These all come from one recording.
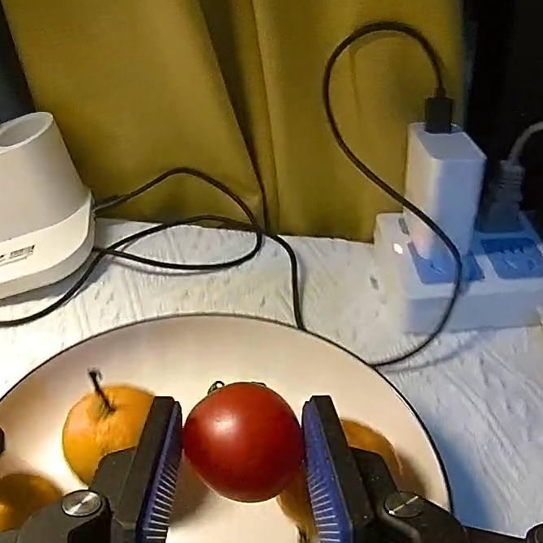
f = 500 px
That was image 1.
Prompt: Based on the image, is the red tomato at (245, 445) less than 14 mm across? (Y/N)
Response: N

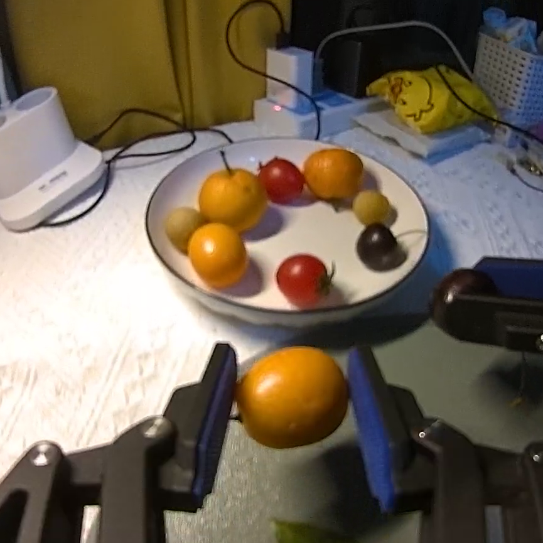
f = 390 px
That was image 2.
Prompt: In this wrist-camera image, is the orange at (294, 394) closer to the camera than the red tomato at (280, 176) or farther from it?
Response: closer

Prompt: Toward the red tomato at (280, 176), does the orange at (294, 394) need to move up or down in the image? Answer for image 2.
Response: up

